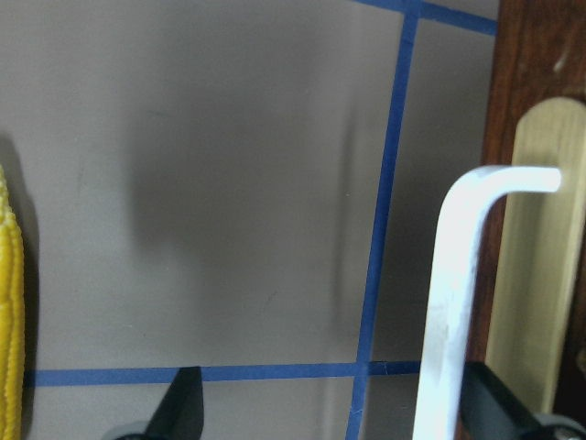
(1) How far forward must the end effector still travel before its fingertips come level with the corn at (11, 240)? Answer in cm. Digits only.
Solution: 4.4
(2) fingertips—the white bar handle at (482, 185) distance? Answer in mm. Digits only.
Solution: 88
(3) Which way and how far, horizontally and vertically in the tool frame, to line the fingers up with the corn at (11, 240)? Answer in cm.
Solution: left by 14.7 and up by 4.4
